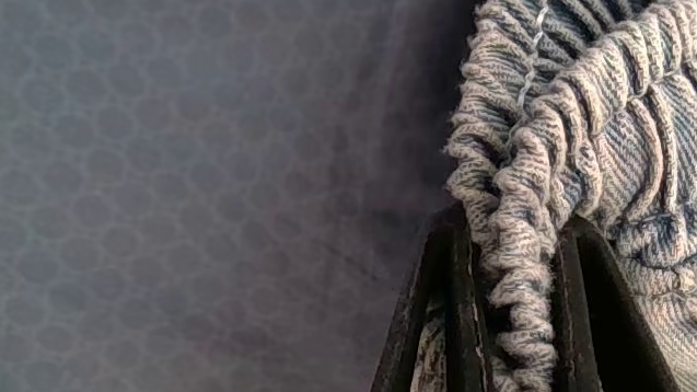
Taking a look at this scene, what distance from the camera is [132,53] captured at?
0.136 m

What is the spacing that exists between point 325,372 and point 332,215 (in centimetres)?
3.6

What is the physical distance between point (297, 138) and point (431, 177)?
31 mm

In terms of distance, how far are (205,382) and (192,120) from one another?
0.174 feet

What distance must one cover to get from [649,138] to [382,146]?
2.20 inches

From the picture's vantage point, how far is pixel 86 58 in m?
0.134

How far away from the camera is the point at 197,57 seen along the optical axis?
0.140 m

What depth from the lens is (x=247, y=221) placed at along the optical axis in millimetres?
147

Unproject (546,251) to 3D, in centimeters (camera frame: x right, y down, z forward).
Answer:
(3.1, 0.9, 11.0)

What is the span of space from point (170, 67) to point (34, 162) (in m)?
0.029

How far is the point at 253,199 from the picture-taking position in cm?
14.7

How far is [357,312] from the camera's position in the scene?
0.159 meters

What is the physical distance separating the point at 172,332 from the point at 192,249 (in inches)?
0.68

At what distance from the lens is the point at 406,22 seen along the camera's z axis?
0.153m

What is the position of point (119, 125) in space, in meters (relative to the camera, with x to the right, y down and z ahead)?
(-0.041, -0.012, 0.137)

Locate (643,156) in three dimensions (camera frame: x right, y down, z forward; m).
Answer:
(0.056, -0.008, 0.131)

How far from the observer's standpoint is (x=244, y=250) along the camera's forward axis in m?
0.148

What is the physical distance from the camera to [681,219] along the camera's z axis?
136mm
